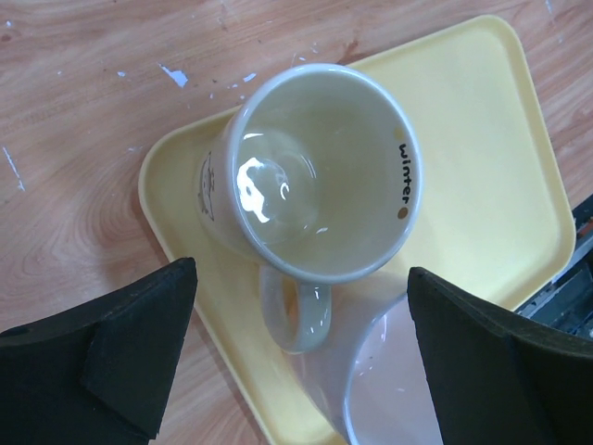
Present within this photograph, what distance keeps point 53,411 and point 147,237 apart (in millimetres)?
139

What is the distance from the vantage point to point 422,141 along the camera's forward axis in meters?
0.26

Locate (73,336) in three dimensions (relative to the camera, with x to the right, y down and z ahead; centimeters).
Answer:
(-4.5, 2.2, 7.1)

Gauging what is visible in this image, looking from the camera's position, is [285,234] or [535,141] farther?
[535,141]

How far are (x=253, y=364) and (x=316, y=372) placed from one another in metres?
0.07

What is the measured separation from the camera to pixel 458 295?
108 mm

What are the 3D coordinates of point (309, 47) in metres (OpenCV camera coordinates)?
(0.005, -0.114, 0.231)

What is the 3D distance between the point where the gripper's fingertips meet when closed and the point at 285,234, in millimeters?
65

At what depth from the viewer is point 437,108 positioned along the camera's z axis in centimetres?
26.9

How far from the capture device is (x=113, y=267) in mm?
191

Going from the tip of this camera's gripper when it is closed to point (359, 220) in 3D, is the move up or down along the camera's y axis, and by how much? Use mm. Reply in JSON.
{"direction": "up", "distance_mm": 21}

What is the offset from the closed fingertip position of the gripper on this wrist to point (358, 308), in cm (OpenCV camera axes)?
(2.6, 1.8, 1.2)

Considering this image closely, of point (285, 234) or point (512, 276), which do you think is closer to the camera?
point (285, 234)

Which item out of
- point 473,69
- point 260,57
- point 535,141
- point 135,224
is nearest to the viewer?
point 135,224

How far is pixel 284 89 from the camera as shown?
12.9 cm

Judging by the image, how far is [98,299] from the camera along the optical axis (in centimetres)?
9.7

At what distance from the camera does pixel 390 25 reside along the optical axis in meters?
0.25

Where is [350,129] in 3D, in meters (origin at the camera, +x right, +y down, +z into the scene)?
(0.021, -0.043, 0.160)

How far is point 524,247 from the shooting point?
306 mm

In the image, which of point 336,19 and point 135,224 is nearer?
point 135,224

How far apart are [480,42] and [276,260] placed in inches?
10.62

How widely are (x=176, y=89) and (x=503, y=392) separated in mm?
202

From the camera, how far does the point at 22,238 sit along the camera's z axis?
0.17 m

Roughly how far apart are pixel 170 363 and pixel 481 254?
0.25m

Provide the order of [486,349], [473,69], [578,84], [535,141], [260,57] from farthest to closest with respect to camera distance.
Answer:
[578,84] > [535,141] > [473,69] > [260,57] > [486,349]

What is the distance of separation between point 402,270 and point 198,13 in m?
0.21

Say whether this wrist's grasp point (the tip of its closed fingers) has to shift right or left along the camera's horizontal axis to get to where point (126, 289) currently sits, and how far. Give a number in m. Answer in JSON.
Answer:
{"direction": "left", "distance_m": 0.051}
